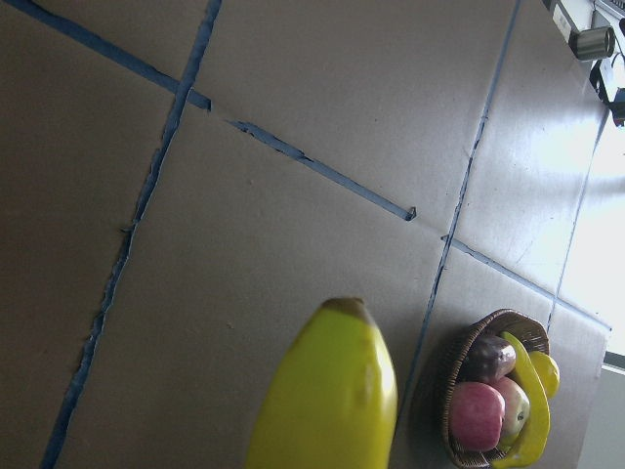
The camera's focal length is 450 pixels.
How far back from the lens is pixel (x=67, y=364)?
The camera is 310 millimeters from pixel (x=67, y=364).
farther from camera: pixel (x=542, y=78) than pixel (x=163, y=157)?
yes
Depth ordering question: pixel (x=223, y=65) in front of pixel (x=41, y=390) relative to the camera?
no
Depth reading at pixel (x=136, y=67)?
Depth: 315 millimeters.
For this image, determine the depth of pixel (x=134, y=451).
About 349 millimeters.
